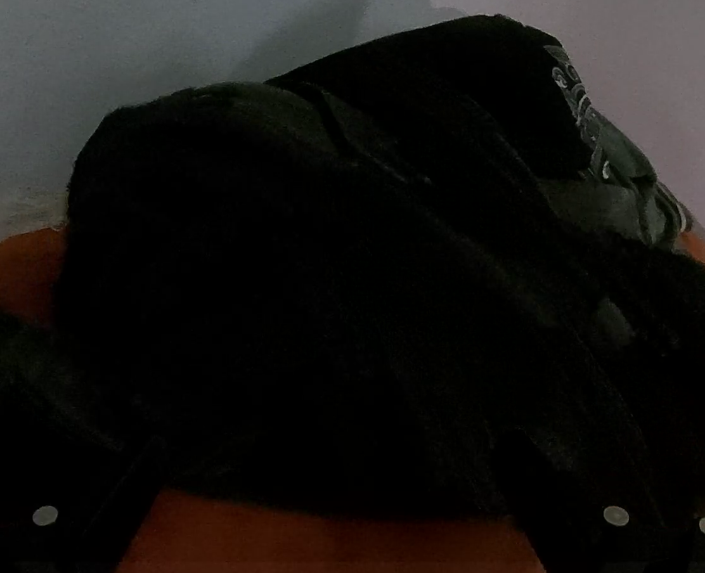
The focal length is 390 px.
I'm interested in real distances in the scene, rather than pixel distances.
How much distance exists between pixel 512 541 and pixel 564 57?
1.223ft

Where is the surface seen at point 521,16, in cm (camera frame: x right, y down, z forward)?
(36.2, -57.8, 62.3)

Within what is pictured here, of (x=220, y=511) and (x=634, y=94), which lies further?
(x=634, y=94)

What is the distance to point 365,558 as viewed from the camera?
17.6 cm

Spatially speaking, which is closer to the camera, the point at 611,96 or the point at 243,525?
the point at 243,525

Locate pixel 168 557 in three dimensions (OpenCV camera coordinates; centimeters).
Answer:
(-9.5, 13.9, 14.9)

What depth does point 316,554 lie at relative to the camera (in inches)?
6.78

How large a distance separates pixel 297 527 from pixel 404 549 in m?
0.063

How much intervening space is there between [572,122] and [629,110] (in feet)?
2.944

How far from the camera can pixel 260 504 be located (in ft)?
0.609

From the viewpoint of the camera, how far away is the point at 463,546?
0.187m

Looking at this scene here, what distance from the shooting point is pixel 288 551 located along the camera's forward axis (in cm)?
17.0

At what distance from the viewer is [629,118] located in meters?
0.818

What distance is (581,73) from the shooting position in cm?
84.8

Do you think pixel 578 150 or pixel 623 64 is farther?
pixel 623 64

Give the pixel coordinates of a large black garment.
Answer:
(334, 299)

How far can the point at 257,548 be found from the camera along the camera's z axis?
16.7 cm

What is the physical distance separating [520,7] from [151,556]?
96.6 cm
